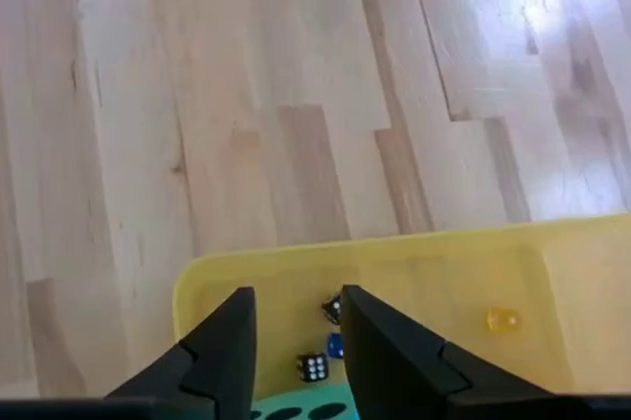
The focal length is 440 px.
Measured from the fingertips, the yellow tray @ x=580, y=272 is twenty-seven centimetres away.
